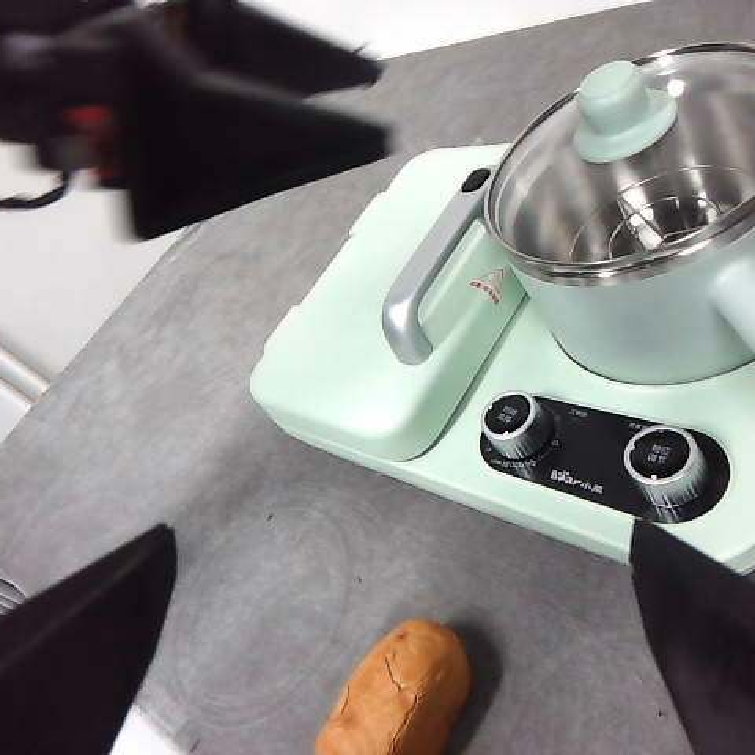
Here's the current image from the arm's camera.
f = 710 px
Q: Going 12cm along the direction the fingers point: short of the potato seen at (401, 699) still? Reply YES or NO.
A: YES
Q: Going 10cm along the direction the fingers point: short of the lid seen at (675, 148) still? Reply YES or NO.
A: YES
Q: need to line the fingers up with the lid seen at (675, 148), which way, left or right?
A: right
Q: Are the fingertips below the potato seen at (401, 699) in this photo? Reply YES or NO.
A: NO
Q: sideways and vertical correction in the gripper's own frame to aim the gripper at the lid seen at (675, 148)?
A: right 13.7cm; up 4.9cm
